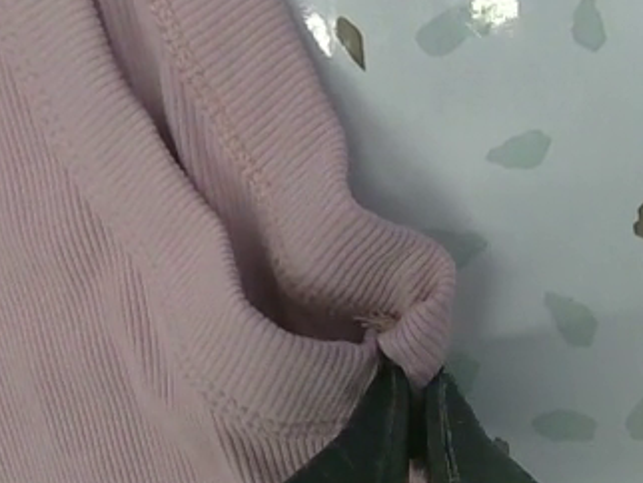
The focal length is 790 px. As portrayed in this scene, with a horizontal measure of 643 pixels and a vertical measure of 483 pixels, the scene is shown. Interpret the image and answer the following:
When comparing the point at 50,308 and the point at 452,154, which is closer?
the point at 452,154

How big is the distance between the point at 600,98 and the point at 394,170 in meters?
0.037

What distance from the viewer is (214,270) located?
14.6cm

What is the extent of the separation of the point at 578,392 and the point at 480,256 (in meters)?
0.032

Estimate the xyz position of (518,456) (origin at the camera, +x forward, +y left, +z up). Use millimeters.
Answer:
(147, -38, -42)

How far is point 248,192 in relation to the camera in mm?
143

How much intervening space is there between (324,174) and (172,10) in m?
0.038

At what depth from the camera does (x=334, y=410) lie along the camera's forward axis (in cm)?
14.2

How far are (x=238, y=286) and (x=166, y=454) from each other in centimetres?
4.4

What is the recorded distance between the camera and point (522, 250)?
0.137m

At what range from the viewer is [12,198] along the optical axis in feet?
0.532

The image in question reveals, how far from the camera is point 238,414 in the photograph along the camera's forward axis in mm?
146

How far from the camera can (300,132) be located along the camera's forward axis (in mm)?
140

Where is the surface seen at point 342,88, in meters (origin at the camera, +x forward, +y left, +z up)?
(0.141, -0.004, 0.027)

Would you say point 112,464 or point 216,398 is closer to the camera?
point 216,398

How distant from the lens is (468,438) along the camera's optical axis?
0.339 feet

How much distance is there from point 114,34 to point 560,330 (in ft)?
0.316

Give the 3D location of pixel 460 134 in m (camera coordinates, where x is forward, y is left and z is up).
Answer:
(0.136, -0.024, 0.018)

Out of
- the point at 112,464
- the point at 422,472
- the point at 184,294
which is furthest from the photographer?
the point at 112,464

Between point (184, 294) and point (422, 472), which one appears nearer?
point (422, 472)

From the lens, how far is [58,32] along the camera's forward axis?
14.9 cm

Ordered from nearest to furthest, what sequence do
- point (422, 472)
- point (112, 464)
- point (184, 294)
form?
point (422, 472) < point (184, 294) < point (112, 464)
